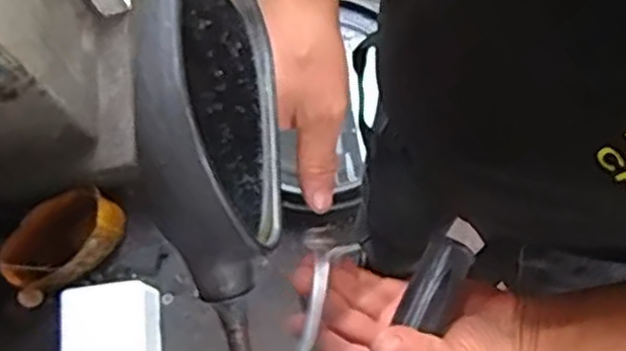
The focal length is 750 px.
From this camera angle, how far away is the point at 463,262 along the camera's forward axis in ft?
1.454

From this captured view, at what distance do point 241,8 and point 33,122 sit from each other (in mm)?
1087

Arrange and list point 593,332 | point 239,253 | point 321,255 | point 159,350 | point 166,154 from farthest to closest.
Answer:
point 159,350 > point 321,255 > point 593,332 > point 239,253 > point 166,154

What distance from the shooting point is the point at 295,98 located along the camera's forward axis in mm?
428

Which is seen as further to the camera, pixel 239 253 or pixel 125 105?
pixel 125 105

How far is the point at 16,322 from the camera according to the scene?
1532 mm

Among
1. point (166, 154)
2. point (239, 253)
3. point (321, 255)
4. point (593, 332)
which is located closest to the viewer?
point (166, 154)

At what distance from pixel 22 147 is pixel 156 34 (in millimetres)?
1208

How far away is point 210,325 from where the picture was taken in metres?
1.467

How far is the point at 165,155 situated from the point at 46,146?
1188 millimetres

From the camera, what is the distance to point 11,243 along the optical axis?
1482 millimetres

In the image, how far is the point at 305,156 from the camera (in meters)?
0.444

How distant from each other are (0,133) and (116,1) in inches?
13.13

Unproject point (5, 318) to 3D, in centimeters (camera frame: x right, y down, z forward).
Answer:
(-59.1, 28.3, 153.0)

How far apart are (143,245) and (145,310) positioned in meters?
0.137

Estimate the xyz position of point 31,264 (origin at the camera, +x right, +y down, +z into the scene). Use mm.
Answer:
(-528, 174, 1498)

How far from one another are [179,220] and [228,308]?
4.9 centimetres

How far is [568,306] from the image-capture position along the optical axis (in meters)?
0.443

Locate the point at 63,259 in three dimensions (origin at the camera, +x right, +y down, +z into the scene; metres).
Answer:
(-0.481, 0.169, 1.530)

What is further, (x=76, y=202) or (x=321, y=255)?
(x=76, y=202)

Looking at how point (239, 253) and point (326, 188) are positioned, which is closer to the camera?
point (239, 253)

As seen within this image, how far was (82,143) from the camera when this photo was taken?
138.2 centimetres

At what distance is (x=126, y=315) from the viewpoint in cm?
147.6
